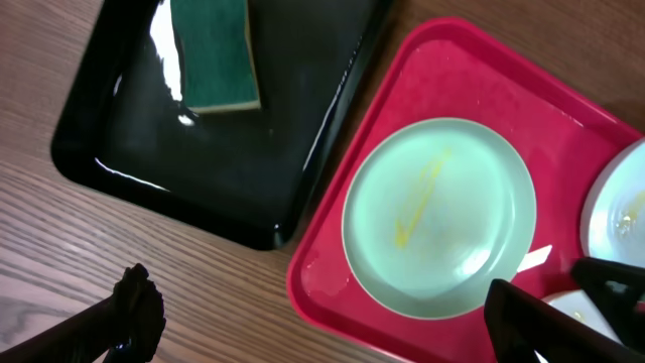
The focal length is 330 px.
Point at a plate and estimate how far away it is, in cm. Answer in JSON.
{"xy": [439, 210], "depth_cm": 31.0}
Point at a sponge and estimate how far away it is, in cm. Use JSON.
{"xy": [209, 20], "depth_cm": 24.0}
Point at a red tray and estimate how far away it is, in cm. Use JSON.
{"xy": [458, 76], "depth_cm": 29.8}
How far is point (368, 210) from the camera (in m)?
0.301
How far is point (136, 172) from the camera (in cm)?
27.3
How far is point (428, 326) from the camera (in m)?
0.327
